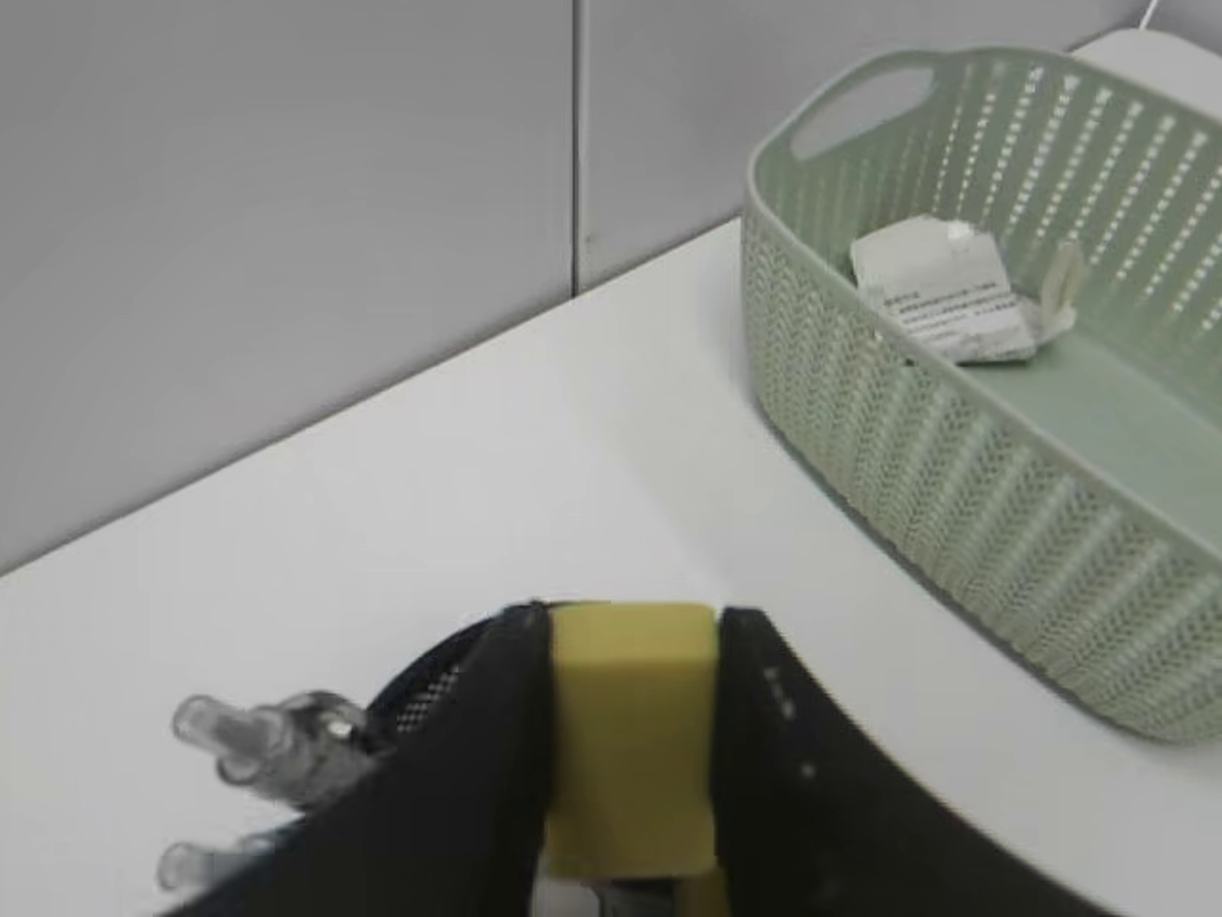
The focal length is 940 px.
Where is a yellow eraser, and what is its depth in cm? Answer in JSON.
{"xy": [634, 667], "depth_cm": 10.7}
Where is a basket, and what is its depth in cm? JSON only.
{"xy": [1051, 488], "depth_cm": 21.2}
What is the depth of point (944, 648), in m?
0.27
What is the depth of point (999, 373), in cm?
33.6
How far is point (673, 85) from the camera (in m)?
0.33
